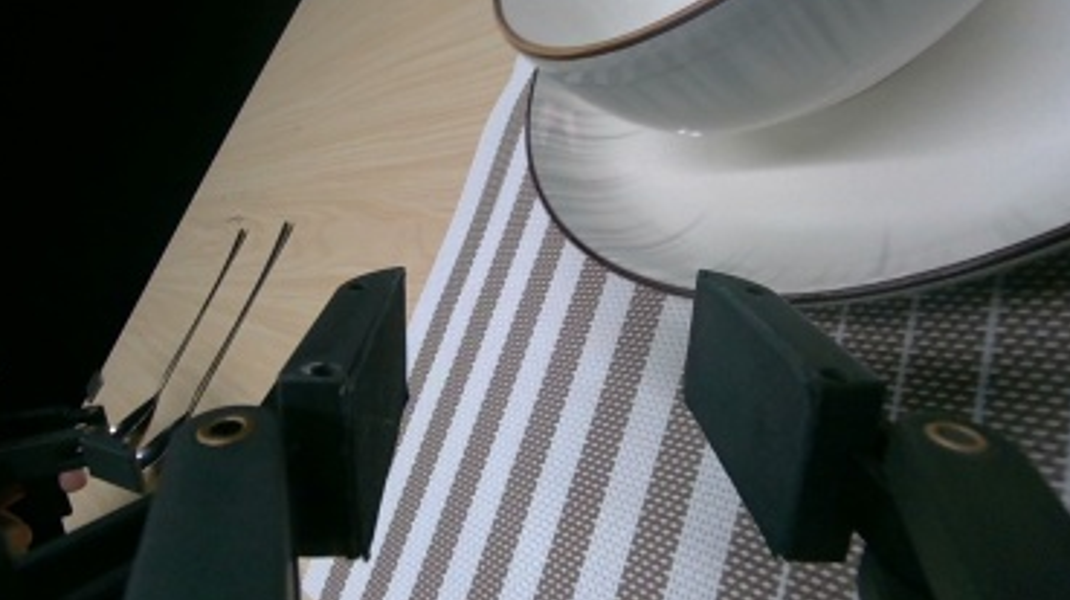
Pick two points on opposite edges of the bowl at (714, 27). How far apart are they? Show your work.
Actual size ≈ 8.5 cm
Edge pixels: (503, 28), (952, 28)
Size in pixels = 952 - 503 = 449 px
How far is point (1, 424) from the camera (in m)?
0.331
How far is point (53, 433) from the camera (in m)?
0.331
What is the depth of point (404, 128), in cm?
34.7
